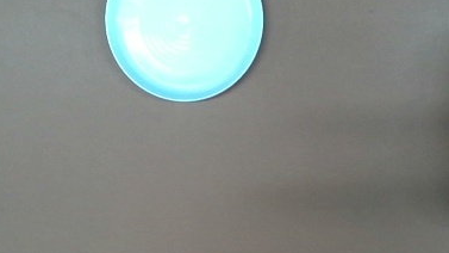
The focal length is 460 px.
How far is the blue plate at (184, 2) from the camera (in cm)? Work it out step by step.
Actual size ≈ 18.5 cm
Edge pixels: (105, 19), (262, 19)
Apparent size = 262 - 105 = 157 px
Distance = focal length · actual size / apparent size = 460 · 18.5 / 157 = 54.2 cm
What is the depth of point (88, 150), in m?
0.589
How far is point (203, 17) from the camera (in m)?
0.551
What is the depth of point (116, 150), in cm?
58.8
